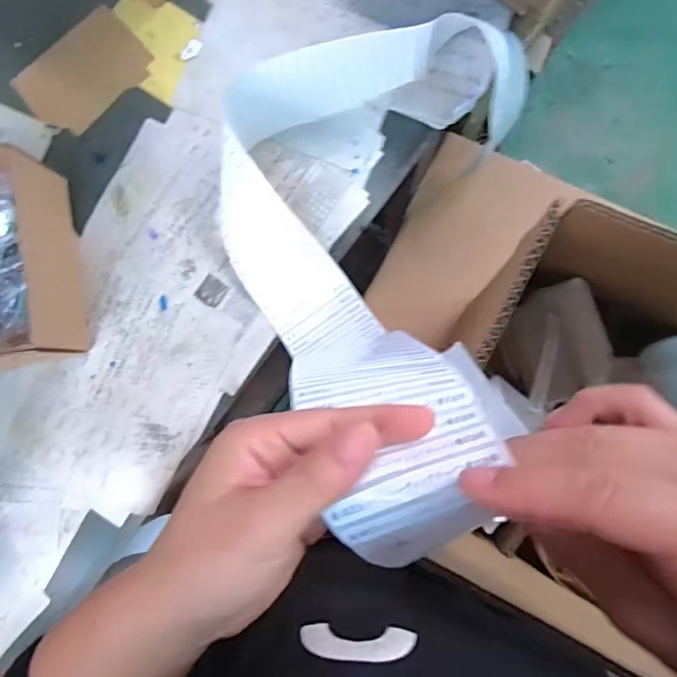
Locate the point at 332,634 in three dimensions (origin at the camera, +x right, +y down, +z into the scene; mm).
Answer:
(-3, 123, 224)

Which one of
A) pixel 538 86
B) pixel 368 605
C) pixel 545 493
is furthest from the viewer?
pixel 538 86

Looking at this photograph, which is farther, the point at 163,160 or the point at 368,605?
the point at 163,160

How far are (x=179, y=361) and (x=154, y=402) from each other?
0.046m

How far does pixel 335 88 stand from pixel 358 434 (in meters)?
0.386

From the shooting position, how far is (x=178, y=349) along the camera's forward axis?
500mm

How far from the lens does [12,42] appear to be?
53.5 cm

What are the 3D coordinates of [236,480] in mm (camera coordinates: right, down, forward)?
(-43, 58, 217)

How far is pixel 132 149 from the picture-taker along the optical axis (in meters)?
0.522

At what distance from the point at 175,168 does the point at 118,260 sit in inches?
4.31

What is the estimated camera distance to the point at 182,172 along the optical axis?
0.517 metres

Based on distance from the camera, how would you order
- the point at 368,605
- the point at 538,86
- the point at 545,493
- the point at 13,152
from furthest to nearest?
the point at 538,86, the point at 13,152, the point at 368,605, the point at 545,493

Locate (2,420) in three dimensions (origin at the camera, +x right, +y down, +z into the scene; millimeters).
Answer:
(-333, 81, 501)

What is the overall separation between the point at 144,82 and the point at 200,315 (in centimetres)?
25.2

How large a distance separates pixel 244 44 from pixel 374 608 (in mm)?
521

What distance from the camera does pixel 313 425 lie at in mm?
228

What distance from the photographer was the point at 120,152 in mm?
522

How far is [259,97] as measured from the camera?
457 mm

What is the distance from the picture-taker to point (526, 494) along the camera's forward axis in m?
0.185

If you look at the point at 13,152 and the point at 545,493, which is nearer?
the point at 545,493

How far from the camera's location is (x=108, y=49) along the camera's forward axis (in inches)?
20.65

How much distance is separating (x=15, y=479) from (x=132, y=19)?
484 mm

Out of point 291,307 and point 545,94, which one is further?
point 545,94
